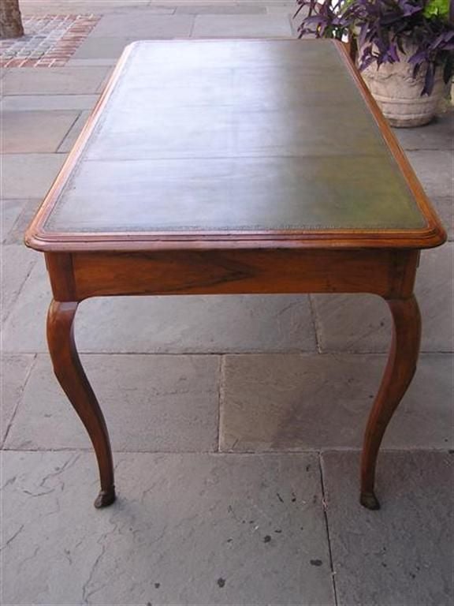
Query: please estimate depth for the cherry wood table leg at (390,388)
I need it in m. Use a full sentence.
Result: The camera is separated from the cherry wood table leg at (390,388) by 2.340 meters.
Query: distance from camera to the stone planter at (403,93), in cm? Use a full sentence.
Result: The estimated depth of the stone planter at (403,93) from the camera is 450.9 centimeters.
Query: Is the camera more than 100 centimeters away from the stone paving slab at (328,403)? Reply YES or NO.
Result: YES
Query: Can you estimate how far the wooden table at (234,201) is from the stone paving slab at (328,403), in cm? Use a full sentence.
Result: The real-world distance between the stone paving slab at (328,403) and the wooden table at (234,201) is approximately 83.6 centimeters.
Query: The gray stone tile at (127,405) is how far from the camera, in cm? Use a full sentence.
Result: Along the camera's viewing axis, the gray stone tile at (127,405) is 285.0 centimeters out.
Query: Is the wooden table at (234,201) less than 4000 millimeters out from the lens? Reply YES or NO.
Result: YES
